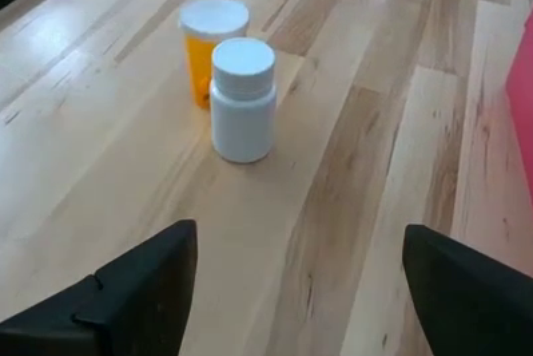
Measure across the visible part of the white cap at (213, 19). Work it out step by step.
Physical size ≈ 4.4 cm
Opposite edges: (179, 19), (249, 19)
Size in pixels = 249 - 179 = 70 px
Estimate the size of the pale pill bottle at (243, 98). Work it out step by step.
Physical size ≈ 7.7 cm
Opposite edges: (243, 38), (243, 162)
Size in pixels = 162 - 38 = 124 px
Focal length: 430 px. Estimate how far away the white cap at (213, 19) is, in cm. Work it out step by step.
Depth = focal length × physical size / size in pixels = 430 × 4.4 / 70 = 27.0 cm
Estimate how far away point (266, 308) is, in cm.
22.1
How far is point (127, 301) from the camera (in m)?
0.065
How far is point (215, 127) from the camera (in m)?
0.271
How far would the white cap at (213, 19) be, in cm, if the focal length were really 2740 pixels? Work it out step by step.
Depth = focal length × physical size / size in pixels = 2740 × 4.4 / 70 = 172.2 cm
